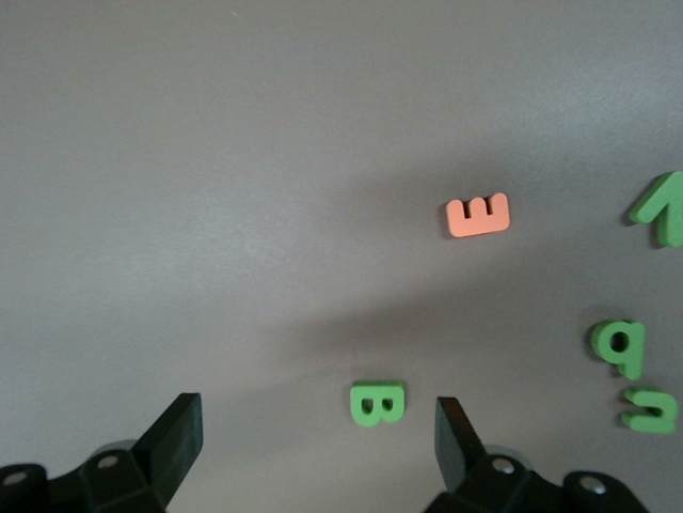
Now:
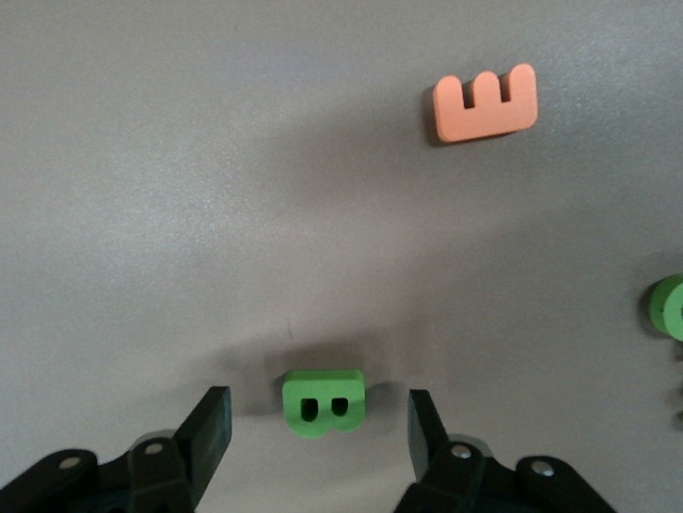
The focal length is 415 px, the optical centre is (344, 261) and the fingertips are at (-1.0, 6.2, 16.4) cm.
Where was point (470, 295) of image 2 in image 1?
[472, 332]
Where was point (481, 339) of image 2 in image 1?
[482, 361]
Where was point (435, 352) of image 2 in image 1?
[451, 369]
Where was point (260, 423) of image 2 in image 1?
[334, 416]
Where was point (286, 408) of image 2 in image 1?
[352, 406]
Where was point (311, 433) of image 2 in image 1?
[368, 422]
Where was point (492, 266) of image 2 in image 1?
[486, 313]
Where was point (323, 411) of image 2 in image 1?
[377, 407]
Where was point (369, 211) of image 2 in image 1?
[408, 277]
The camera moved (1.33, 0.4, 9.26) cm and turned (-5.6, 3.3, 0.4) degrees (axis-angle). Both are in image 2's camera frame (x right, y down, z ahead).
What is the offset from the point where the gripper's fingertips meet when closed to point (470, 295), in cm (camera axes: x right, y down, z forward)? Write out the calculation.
In image 1: (472, 332)
Lens distortion: small
Corrected for the turn = (472, 332) rotated by (5.6, -3.3, -0.4) degrees = (445, 289)
Disparity in x = 445 - 470 = -25 px
Pixels from centre = 445 - 344 = 101 px
Depth = (focal length * move right - pixels from centre * move ahead) / disparity = (415 * 1.33 - 101 * 9.26) / (-25) = (551.95 - 935.26) / (-25) = -383.31 / (-25) = 15.3 cm
Right of the camera = (x - centre x) * depth / focal length = (470 - 344) * 15.3 / 415 = 4.6 cm
Down from the camera = (y - centre y) * depth / focal length = (295 - 261) * 15.3 / 415 = 1.3 cm
From the fingertips = (right, down, depth) - fingertips = (4.6, 1.3, 15.3) - (-1.0, 6.2, 16.4) = (5.6, -4.9, -1.1) cm
If I closed now, would that point be between the fingertips? no
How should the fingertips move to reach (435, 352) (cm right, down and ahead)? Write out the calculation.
In image 1: (451, 369)
Lens distortion: small
Corrected for the turn = (451, 369) rotated by (5.6, -3.3, -0.4) degrees = (425, 325)
Disparity in y = 325 - 352 = -27 px
Pixels from centre = 325 - 261 = 64 px
Depth = (focal length * move down - pixels from centre * move ahead) / disparity = (415 * 0.4 - 64 * 9.26) / (-27) = (166 - 592.64) / (-27) = -426.64 / (-27) = 15.8 cm
Right of the camera = (x - centre x) * depth / focal length = (435 - 344) * 15.8 / 415 = 3.5 cm
Down from the camera = (y - centre y) * depth / focal length = (352 - 261) * 15.8 / 415 = 3.5 cm
From the fingertips = (right, down, depth) - fingertips = (3.5, 3.5, 15.8) - (-1.0, 6.2, 16.4) = (4.5, -2.7, -0.6) cm
If I closed now, would that point be between the fingertips? no
